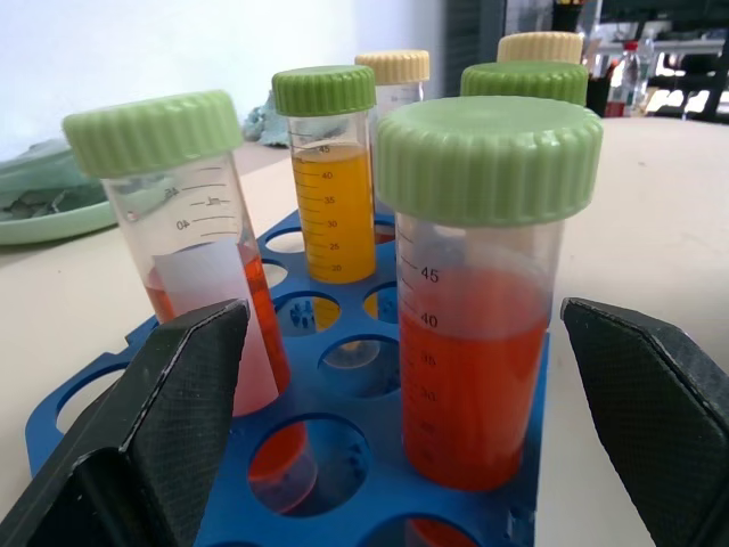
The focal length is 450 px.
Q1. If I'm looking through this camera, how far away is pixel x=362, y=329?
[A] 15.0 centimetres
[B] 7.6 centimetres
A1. A

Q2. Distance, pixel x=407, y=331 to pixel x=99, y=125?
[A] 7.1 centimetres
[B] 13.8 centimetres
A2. A

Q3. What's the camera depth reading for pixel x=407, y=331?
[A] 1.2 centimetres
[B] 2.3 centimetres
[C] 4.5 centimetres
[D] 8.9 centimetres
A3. D

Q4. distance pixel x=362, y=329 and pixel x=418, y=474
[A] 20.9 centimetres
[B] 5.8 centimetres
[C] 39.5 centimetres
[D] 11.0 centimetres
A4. B

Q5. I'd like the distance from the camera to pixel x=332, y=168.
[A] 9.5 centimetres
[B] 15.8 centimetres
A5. B

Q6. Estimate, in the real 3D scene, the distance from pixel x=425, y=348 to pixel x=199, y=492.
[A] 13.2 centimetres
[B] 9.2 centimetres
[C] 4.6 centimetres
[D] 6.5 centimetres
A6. C

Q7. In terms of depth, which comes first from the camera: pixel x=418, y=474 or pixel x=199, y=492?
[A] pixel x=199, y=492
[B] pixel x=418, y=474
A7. A

